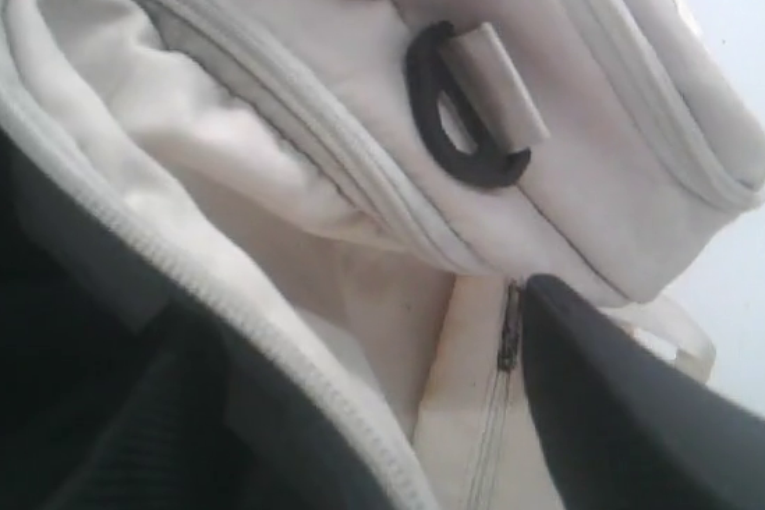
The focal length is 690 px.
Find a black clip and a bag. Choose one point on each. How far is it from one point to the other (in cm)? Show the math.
Black clip: pixel (484, 167), depth ~ 18.8 cm
Bag: pixel (499, 103), depth ~ 18.7 cm
Offset in the image plane ~ 1.8 cm
Depth offset = 18.8 - 18.7 = 0.1 cm
Distance = sqrt(offset in the image plane**2 + depth offset**2) = sqrt(1.8**2 + 0.1**2) = 1.8 cm
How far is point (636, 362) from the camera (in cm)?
8.5
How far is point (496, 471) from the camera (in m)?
0.303
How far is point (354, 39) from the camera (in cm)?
17.2
